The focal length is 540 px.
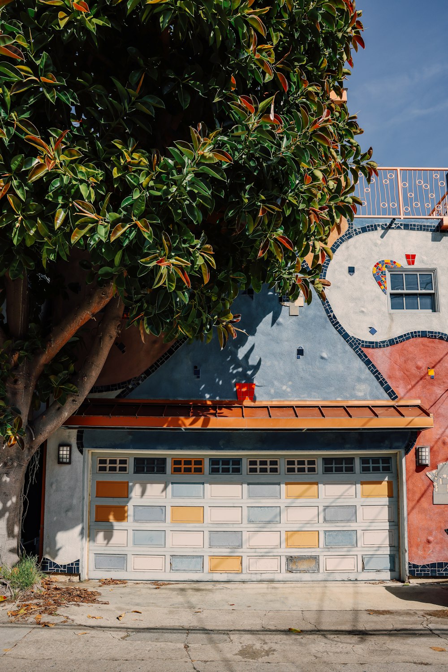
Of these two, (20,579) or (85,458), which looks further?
(85,458)

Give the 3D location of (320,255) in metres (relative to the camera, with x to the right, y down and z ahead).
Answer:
(1.47, -1.23, 8.23)

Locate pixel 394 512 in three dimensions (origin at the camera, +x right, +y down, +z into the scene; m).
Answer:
(3.08, 3.18, 9.79)

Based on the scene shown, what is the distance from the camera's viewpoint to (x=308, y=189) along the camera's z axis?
641 cm

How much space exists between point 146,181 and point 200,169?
56 centimetres

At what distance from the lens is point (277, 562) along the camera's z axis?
953cm

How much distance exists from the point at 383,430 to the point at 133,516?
4.67 meters

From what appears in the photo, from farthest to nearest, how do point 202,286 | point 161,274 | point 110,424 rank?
1. point 110,424
2. point 202,286
3. point 161,274

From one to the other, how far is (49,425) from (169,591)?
3.39 meters

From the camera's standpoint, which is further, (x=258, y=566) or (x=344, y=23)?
(x=258, y=566)

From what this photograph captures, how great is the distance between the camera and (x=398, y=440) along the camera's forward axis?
9766 millimetres

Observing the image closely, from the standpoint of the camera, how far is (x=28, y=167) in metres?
5.39

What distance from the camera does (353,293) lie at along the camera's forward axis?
10.4 m

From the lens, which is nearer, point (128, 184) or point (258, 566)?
point (128, 184)

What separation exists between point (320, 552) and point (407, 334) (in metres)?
4.30

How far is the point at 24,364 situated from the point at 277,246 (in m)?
4.11

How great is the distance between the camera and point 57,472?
9.58 meters

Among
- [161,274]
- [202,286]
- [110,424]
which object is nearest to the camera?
[161,274]

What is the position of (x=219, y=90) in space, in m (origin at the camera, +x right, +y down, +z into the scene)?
(-0.05, -2.77, 6.12)

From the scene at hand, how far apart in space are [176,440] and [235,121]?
5.60 meters

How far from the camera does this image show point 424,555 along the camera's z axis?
31.4 ft

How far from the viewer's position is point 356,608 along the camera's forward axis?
7.98 meters

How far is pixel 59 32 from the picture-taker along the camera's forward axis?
5.47m
